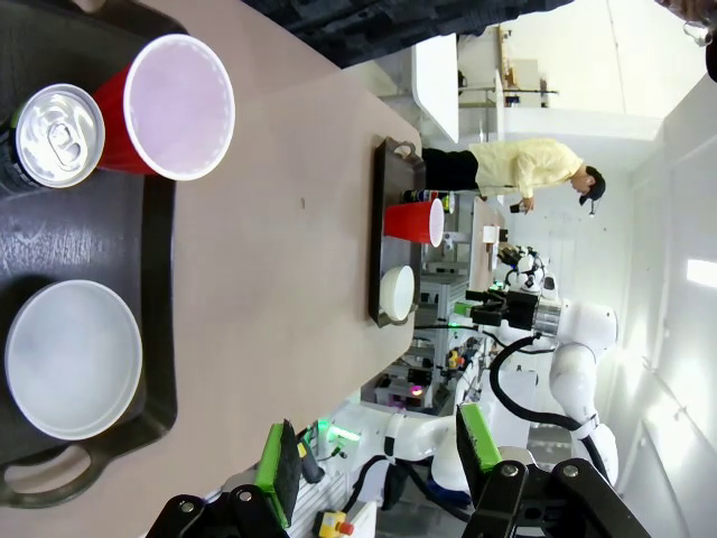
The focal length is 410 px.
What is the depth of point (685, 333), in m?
2.58
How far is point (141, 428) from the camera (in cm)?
32.3
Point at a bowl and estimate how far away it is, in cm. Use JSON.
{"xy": [73, 348], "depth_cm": 26.7}
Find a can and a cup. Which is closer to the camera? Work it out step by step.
Can: at (53, 135), depth ≈ 14.8 cm
Cup: at (417, 221), depth ≈ 79.5 cm
Depths: 14.8 < 79.5
Closer to the camera: can
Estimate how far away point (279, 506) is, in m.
0.12
